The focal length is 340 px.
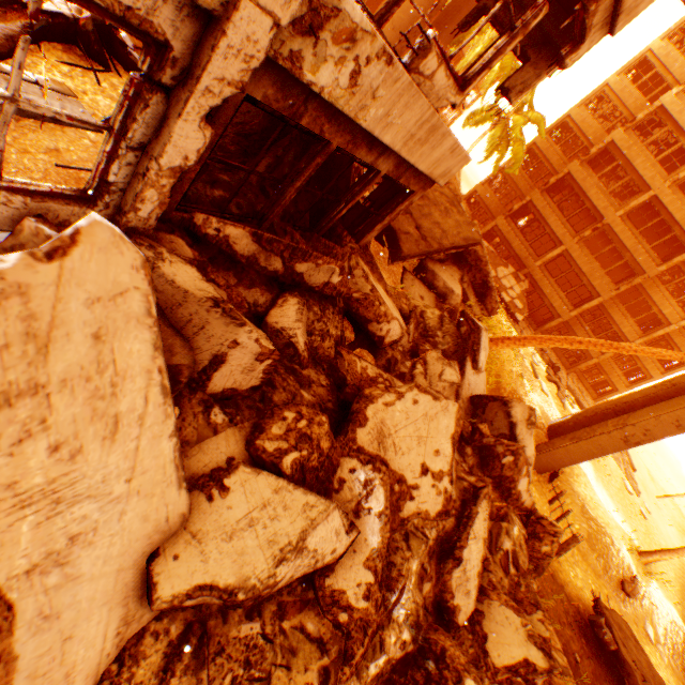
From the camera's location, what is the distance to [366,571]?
382cm

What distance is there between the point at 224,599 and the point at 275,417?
1797 mm

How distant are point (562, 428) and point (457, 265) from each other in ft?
46.2

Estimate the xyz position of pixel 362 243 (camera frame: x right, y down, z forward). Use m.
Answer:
(0.43, -2.17, 7.51)

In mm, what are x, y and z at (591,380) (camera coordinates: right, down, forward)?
(31129, 4753, 42844)

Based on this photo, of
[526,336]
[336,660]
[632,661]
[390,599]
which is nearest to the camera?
[336,660]

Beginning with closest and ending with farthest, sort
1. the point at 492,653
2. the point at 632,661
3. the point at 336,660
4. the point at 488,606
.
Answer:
the point at 336,660
the point at 492,653
the point at 488,606
the point at 632,661

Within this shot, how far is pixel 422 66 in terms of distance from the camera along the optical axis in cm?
378

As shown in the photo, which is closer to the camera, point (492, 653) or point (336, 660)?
point (336, 660)

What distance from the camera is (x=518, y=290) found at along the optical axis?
2747 cm

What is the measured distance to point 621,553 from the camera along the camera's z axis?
17.9m

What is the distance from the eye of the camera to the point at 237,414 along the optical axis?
408 centimetres

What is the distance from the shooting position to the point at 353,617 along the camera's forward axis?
3590 millimetres

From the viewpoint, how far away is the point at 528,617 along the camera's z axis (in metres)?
4.84

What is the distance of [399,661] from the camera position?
12.4ft

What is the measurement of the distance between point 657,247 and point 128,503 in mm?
44238

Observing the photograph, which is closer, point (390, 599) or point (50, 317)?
point (50, 317)

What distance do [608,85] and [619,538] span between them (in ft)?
111

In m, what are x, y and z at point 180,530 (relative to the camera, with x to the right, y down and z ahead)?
(-1.43, 1.66, 3.02)

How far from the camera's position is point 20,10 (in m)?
4.46

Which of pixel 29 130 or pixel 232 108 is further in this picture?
pixel 29 130

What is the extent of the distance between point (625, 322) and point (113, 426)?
125ft

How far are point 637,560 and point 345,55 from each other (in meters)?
26.5
